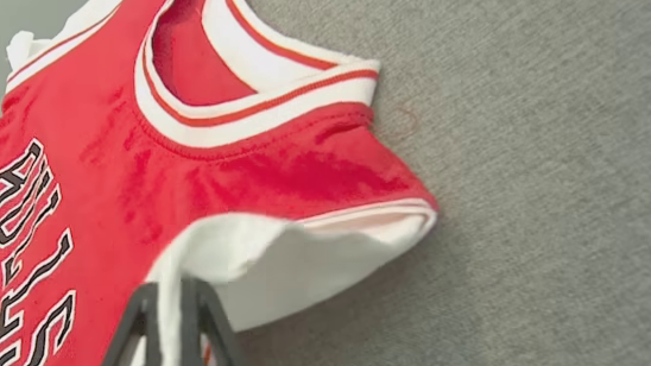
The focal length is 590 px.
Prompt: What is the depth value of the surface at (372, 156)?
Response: The camera depth at the surface at (372, 156) is 19.1 centimeters.

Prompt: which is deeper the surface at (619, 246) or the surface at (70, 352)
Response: Seen from the camera, of the surface at (619, 246) and the surface at (70, 352) the further one is the surface at (70, 352).

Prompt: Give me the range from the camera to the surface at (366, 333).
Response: From the lens, the surface at (366, 333) is about 17.6 centimeters away.

